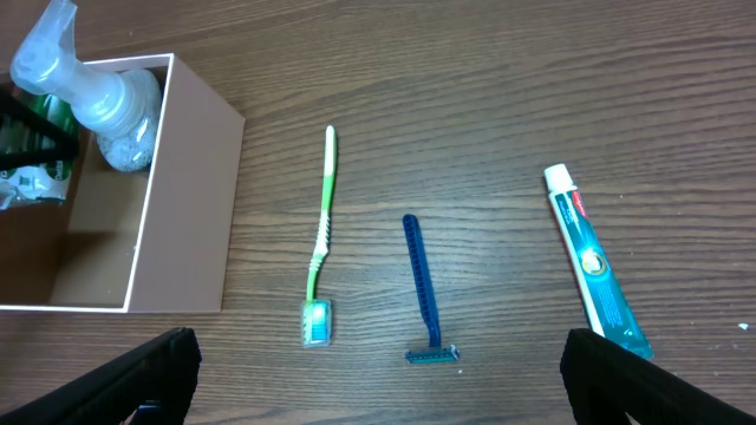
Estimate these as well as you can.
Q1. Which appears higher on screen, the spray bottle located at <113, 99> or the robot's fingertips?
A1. The spray bottle located at <113, 99>

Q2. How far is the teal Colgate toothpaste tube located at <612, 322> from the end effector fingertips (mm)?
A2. ~236 mm

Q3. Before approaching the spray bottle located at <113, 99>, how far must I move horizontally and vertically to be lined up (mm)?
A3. Left by 171 mm and up by 34 mm

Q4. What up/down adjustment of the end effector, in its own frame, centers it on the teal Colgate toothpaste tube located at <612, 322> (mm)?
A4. Down by 107 mm

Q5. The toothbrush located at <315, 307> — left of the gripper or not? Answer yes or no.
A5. Yes

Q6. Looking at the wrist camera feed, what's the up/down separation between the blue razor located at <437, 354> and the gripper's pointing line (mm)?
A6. Down by 143 mm

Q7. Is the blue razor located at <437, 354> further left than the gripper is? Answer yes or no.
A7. No

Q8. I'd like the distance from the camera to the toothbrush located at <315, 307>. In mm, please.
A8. ~304 mm

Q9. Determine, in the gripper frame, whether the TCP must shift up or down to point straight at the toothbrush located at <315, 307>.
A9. Down

